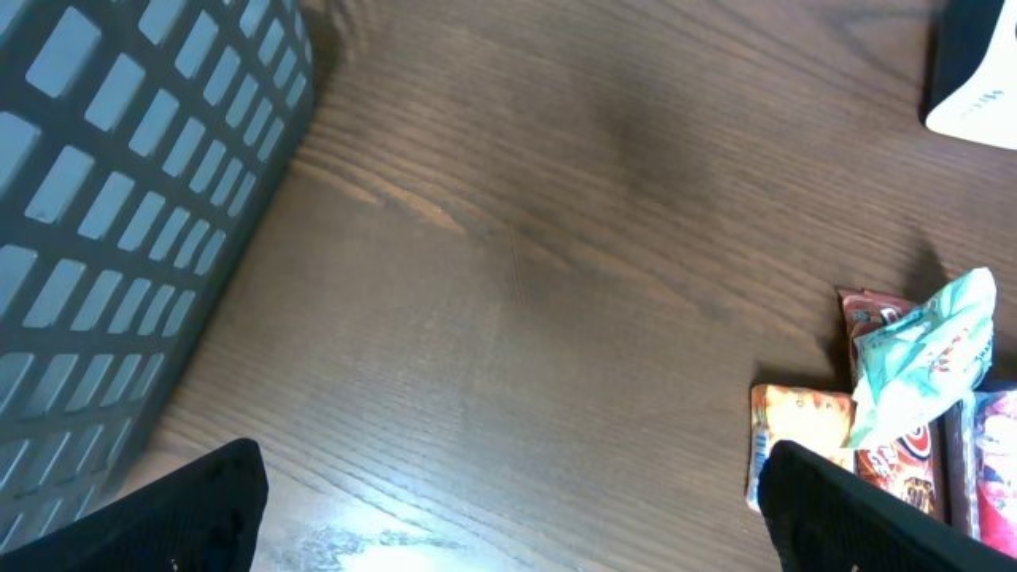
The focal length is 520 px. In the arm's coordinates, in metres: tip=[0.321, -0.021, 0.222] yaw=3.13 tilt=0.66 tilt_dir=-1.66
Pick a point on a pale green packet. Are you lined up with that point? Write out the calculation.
Pale green packet: at (924, 356)
Where the gripper would land if lowered straight down: (486, 415)
Error right in the picture ~ 0.246 m
Error up in the picture ~ 0.036 m
Picture right, in the arm's axes = (cos(yaw), sin(yaw)) = (cos(3.13), sin(3.13)) = (-1.000, 0.012)
Picture up, in the arm's axes = (-sin(yaw), cos(yaw)) = (-0.012, -1.000)
Move = error right * picture right + error up * picture up = 0.246 * (-1.000, 0.012) + 0.036 * (-0.012, -1.000) = (-0.246, -0.033) m
Target = tip + move = (0.321, -0.021) + (-0.246, -0.033) = (0.075, -0.054) m
Distance to move = sqrt((-0.246)**2 + (-0.033)**2) = 0.248 m
Lined up (within 0.02 m)? 0.248 >= 0.02, so no
